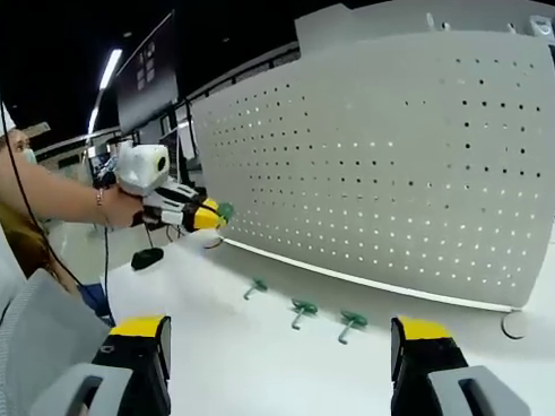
pixel 369,153 depth (from camera):
30.5 cm
pixel 284,247 / pixel 369,153 distance:
26.2 cm
pixel 217,218 observed depth:
34.7 cm
range to pixel 326,344:
27.3 cm
estimated depth of pixel 284,247:
48.4 cm
depth reading for pixel 271,363:
25.6 cm
camera range to pixel 214,285:
44.7 cm
pixel 150,179 z distance from camera:
31.3 cm
